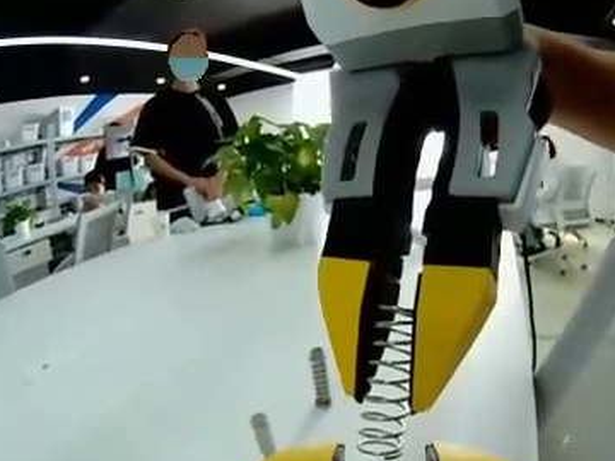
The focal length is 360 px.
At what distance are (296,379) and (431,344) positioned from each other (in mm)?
284

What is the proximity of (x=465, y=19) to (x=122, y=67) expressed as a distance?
606.6cm

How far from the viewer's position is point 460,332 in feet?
0.310

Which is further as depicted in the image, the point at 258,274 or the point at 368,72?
the point at 258,274

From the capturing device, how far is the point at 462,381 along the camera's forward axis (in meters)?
0.306

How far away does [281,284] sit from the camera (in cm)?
64.9

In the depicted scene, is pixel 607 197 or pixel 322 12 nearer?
pixel 322 12

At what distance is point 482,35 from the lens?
0.106m

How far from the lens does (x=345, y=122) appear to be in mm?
142

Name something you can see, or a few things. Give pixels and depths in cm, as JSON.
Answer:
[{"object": "pin", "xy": [318, 374], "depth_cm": 29.5}]

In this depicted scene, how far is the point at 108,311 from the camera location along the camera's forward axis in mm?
598

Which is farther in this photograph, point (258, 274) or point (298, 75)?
point (298, 75)

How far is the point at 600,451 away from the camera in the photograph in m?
0.148

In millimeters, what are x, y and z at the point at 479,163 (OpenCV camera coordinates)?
(54, -23, 107)

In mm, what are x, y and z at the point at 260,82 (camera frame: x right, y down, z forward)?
(-982, -2740, 6360)

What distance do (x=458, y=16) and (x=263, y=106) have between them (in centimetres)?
672.9

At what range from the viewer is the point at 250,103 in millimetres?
6462

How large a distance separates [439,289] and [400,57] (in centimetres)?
9.4
